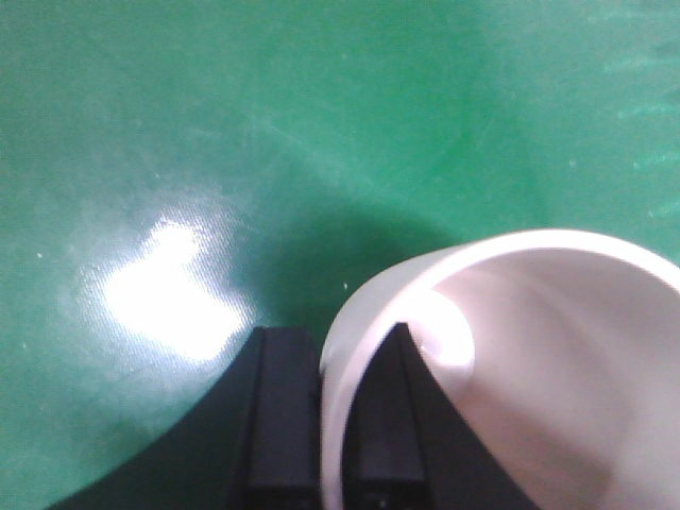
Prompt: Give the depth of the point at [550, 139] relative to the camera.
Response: approx. 8.4 inches

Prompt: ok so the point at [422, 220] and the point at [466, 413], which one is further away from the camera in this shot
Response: the point at [422, 220]

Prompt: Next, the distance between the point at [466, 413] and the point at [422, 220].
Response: approx. 2.8 inches

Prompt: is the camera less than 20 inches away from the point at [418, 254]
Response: yes

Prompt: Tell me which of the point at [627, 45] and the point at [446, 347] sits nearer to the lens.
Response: the point at [446, 347]

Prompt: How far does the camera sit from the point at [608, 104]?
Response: approx. 8.5 inches

